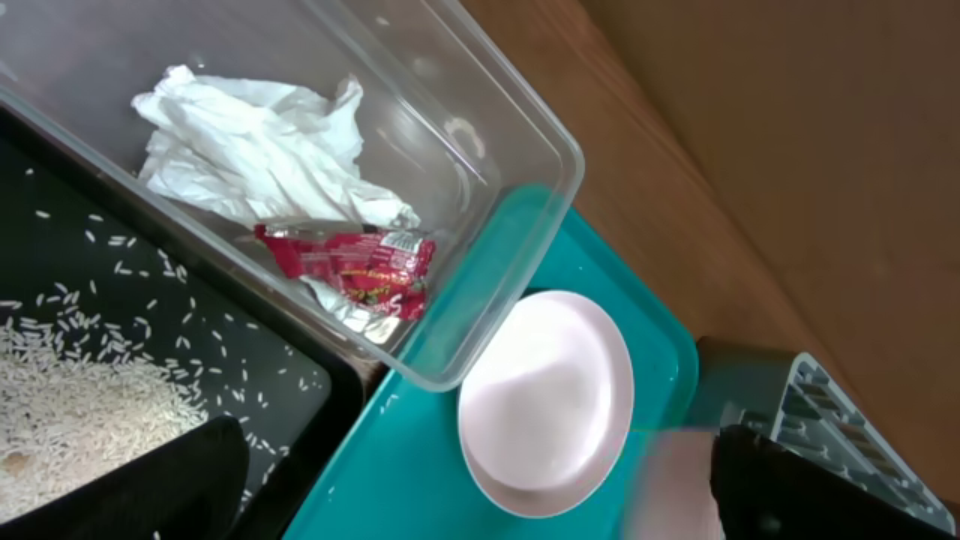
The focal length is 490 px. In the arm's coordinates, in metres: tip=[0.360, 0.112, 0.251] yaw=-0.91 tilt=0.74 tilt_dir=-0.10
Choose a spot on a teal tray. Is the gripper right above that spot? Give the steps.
Teal tray: at (395, 492)
Spot straight below the gripper: (269, 339)
Error right in the image ≈ 0.087 m
Error up in the image ≈ -0.115 m
Image right, in the arm's axes = (cos(yaw), sin(yaw)) = (cos(-0.91), sin(-0.91)) = (0.614, -0.790)
Image up, in the arm's axes = (-sin(yaw), cos(yaw)) = (0.790, 0.614)
Move = error right * image right + error up * image up = 0.087 * (0.614, -0.790) + (-0.115) * (0.790, 0.614) = (-0.037, -0.139) m
New position = tip + move = (0.360, 0.112) + (-0.037, -0.139) = (0.323, -0.027) m
Distance to move = sqrt((-0.037)^2 + (-0.139)^2) = 0.144 m
Lined up (within 0.02 m)? 0.144 >= 0.02, so no
